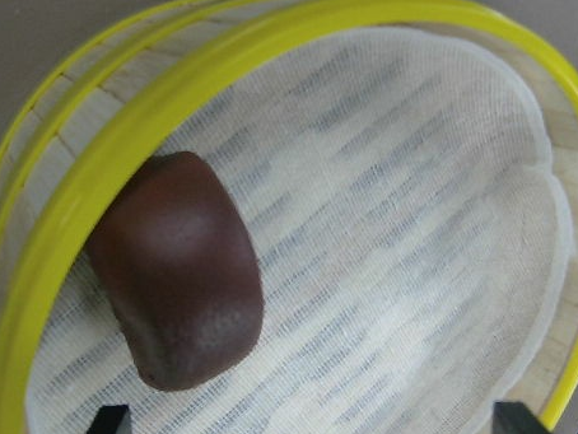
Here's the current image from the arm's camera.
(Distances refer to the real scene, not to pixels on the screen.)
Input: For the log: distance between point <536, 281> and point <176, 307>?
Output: 17.3 centimeters
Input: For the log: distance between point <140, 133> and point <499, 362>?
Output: 20.3 centimeters
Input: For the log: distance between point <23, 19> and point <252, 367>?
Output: 15.3 centimeters
